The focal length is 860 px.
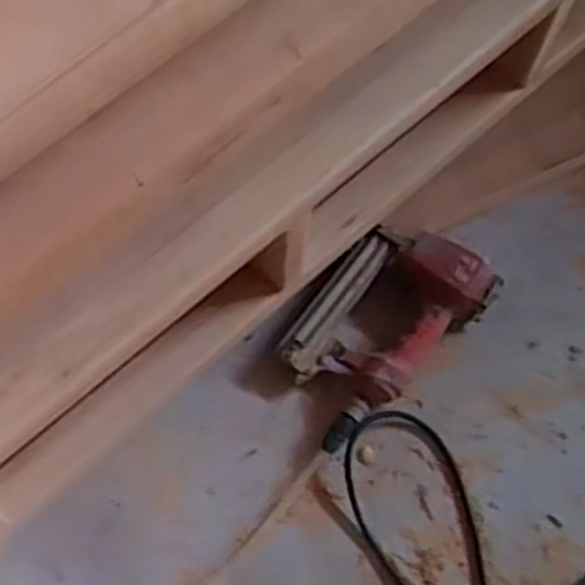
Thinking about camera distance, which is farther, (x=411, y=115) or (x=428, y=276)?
(x=428, y=276)

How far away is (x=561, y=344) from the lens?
3.047 ft

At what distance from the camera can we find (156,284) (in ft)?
2.36

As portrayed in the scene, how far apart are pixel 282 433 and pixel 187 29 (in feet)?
1.69

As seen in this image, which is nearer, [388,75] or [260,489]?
[388,75]

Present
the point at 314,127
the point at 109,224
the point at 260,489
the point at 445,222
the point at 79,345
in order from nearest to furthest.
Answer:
the point at 109,224, the point at 79,345, the point at 314,127, the point at 260,489, the point at 445,222

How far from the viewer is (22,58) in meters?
0.40

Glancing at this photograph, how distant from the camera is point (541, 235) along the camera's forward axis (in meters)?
1.00

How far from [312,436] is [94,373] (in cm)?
28.1

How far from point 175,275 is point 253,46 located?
246 mm

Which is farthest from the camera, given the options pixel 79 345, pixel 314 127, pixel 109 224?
pixel 314 127

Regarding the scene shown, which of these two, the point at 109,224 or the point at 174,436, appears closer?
the point at 109,224

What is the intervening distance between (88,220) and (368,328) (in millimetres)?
494

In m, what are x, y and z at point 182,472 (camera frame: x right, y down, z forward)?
(-0.115, 0.189, 0.891)

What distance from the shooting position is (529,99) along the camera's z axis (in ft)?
3.53

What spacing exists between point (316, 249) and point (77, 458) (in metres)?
0.33

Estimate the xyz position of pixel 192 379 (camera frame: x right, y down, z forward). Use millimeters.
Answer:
(-107, 92, 909)

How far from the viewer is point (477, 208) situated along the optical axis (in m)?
1.07

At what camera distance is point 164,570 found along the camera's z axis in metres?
0.85

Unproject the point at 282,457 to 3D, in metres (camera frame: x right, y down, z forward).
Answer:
(-0.011, 0.173, 0.893)

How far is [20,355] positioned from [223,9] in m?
0.33

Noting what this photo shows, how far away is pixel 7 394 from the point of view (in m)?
0.68

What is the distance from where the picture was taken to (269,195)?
763 mm
